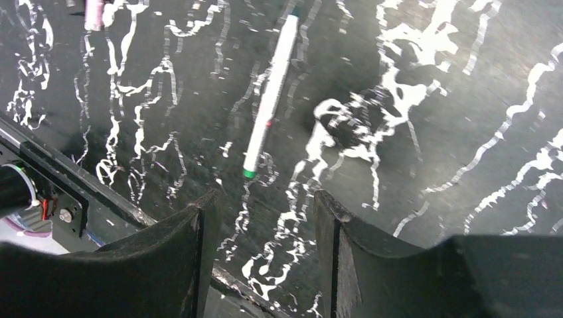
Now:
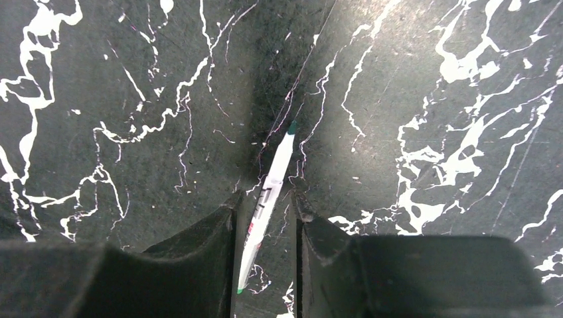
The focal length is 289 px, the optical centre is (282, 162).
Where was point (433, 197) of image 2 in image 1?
[414, 77]
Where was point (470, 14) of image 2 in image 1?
out of view
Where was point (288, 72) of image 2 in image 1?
out of view
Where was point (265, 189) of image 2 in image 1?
[273, 67]
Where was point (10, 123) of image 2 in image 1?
[120, 25]
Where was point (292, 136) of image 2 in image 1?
[294, 19]
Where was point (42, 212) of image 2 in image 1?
[125, 100]
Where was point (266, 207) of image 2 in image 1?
[273, 84]
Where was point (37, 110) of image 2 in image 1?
[135, 14]
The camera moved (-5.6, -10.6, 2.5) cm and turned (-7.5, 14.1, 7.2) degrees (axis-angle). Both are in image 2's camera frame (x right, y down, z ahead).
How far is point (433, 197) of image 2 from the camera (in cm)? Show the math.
In image 1: (414, 77)
Lens distortion: small
Corrected for the turn = (414, 77) rotated by (7.5, -14.1, -7.2) degrees = (326, 31)
Parallax in y = 31 − 197 = -166 px
Pixels from centre = 31 − 162 = -131 px
Depth = (focal length × move down − pixels from centre × move ahead) / parallax = (289 × (-10.6) − (-131) × 2.5) / (-166) = (-3063.4 − (-327.5)) / (-166) = -2735.9 / (-166) = 16.5 cm
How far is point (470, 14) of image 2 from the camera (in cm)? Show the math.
In image 1: out of view, so can't triangulate
Depth ≈ 11.9 cm
